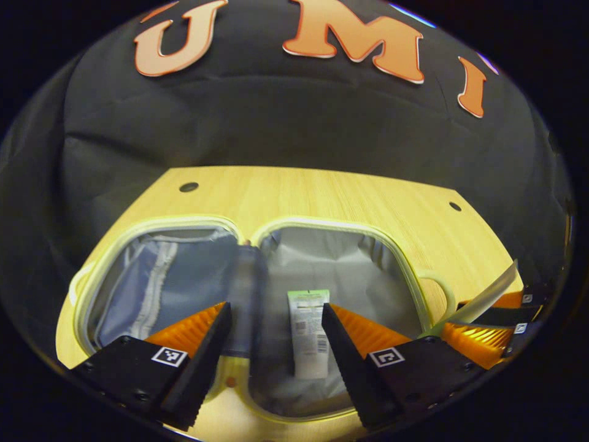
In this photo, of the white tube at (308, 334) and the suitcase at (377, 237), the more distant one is the suitcase.
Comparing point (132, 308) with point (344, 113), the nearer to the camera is point (132, 308).
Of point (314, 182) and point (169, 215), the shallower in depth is point (169, 215).
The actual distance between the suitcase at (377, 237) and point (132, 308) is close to 39.6 cm.
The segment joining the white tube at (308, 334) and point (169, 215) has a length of 41.1 cm.
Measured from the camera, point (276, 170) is 60.4 cm away.
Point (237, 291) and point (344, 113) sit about 52.3 cm from each other.
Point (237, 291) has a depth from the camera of 20.1 cm.
